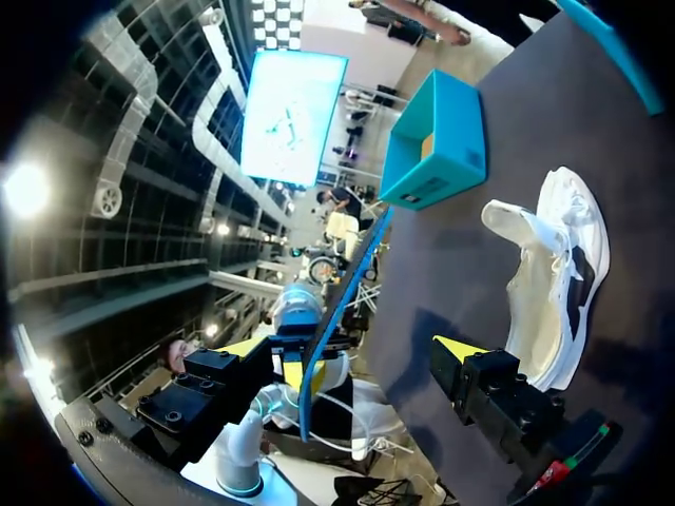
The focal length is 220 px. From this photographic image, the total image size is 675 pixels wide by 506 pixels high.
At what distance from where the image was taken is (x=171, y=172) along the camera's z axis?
131.95 inches

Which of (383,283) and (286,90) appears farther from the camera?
(286,90)

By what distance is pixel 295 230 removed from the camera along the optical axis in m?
6.878

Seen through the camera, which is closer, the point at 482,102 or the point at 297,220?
the point at 482,102

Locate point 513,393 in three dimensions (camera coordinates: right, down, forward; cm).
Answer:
(5.2, 4.4, 4.8)

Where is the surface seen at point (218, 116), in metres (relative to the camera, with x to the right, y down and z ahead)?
(-3.356, -3.591, 3.982)

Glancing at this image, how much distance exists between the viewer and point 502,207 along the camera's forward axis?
0.503 feet

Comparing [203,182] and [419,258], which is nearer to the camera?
[419,258]

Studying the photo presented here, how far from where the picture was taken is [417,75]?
308.9cm

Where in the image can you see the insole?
(343, 296)

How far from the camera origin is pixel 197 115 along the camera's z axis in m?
3.322

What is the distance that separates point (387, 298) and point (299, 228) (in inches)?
251.64

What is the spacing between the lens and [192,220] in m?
4.495

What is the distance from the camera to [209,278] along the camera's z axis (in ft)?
18.007

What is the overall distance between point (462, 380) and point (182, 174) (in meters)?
5.722

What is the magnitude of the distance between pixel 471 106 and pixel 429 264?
445mm

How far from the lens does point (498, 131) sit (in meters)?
0.347

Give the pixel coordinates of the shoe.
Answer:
[559,286]

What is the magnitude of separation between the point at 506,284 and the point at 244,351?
0.384 meters
